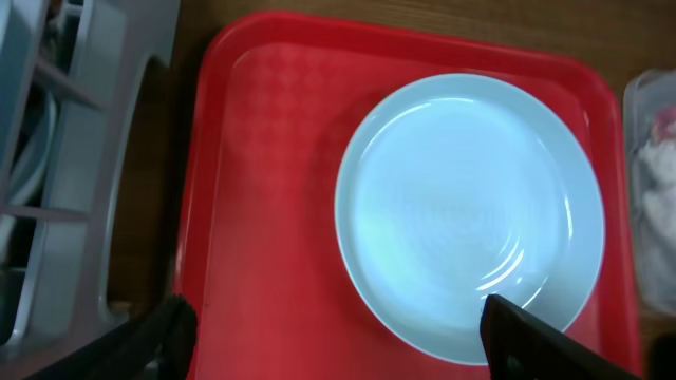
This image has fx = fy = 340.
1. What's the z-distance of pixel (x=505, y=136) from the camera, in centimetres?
24.7 centimetres
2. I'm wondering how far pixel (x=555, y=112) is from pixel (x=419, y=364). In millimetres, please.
213 millimetres
